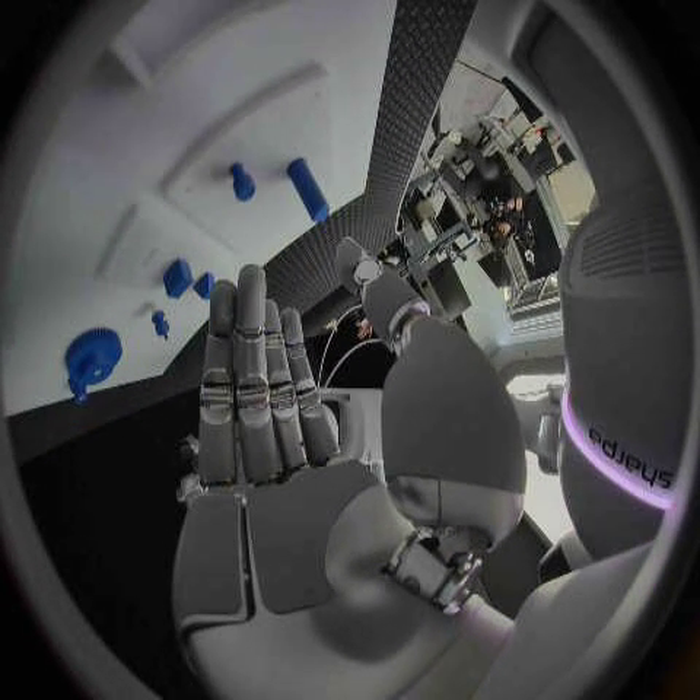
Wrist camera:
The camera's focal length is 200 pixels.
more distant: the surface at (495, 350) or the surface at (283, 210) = The surface at (495, 350)
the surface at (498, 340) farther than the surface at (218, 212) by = 111.9 in
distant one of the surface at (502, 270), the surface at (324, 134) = The surface at (502, 270)
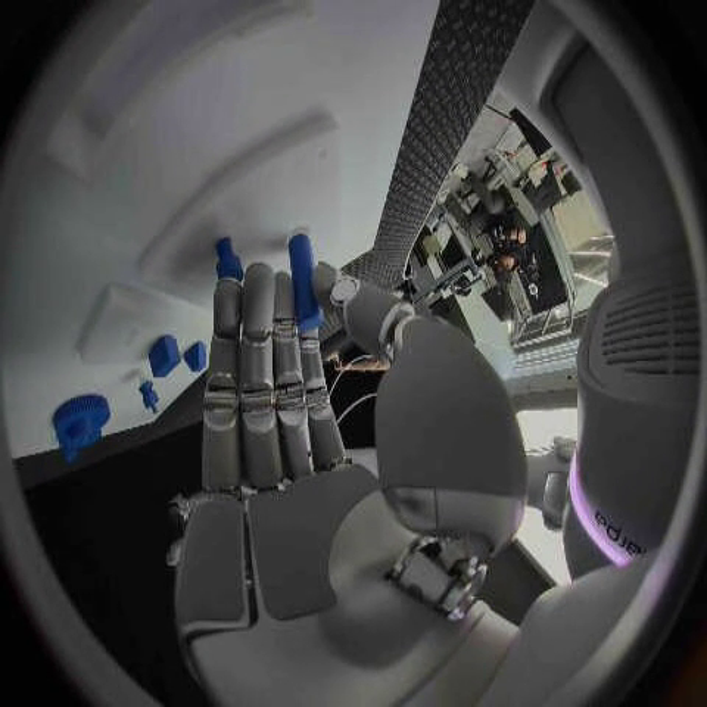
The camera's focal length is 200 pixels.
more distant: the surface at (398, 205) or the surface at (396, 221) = The surface at (396, 221)
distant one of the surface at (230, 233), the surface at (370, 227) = The surface at (370, 227)
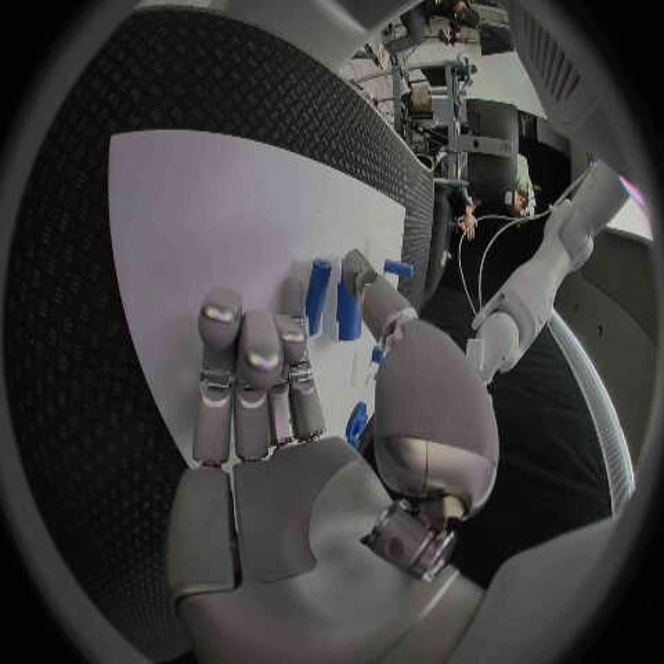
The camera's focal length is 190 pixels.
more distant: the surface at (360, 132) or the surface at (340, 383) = The surface at (340, 383)
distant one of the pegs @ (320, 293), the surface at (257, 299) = The pegs @ (320, 293)
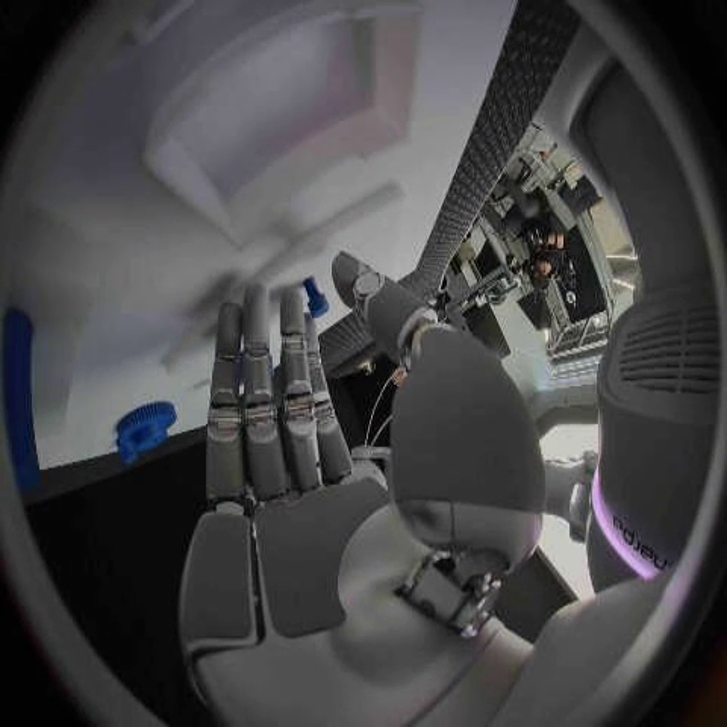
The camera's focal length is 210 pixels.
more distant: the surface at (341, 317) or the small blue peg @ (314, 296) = The surface at (341, 317)
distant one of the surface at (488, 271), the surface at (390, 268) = The surface at (488, 271)
